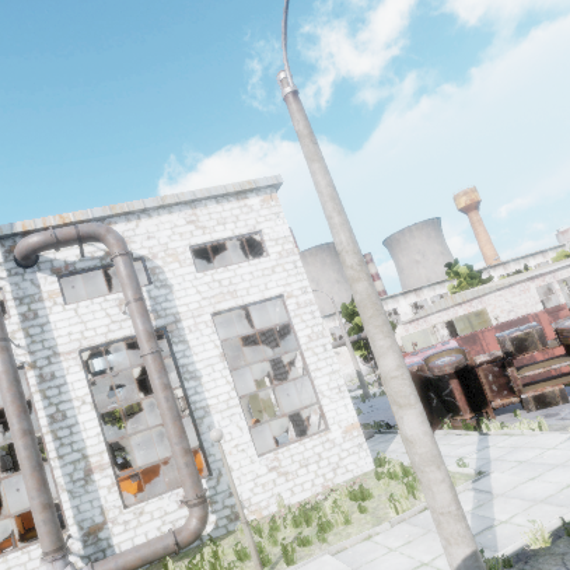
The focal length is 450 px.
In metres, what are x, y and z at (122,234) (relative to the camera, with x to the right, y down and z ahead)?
(-5.58, -1.69, 14.98)

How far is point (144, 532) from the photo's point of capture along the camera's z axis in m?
12.4

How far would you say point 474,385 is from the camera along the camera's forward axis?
1768cm

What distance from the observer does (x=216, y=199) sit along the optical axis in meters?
16.7

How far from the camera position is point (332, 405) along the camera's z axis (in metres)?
15.9

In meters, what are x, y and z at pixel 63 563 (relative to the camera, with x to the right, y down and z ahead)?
(-5.79, 7.30, 10.41)

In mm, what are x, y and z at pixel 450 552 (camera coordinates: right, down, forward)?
(2407, 3951, 6532)

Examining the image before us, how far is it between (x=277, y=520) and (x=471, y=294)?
26496 mm

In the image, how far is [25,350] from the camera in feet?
41.7

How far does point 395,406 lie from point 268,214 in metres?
11.5

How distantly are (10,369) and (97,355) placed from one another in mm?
19892

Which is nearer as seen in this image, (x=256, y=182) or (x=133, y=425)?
(x=256, y=182)

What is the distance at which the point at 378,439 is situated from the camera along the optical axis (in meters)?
20.4

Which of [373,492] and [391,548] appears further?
[373,492]

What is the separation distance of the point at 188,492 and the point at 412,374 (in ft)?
33.1

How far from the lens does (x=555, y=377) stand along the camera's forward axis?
58.0 feet

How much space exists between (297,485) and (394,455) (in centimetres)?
419

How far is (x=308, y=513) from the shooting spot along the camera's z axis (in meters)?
12.1

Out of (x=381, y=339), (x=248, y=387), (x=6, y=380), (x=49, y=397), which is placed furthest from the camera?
(x=248, y=387)

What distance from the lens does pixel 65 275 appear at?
1395cm

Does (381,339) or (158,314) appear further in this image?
(158,314)

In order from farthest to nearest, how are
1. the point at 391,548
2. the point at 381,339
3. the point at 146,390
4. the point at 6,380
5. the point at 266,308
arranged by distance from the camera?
the point at 146,390, the point at 266,308, the point at 6,380, the point at 391,548, the point at 381,339

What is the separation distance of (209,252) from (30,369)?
11.7 meters
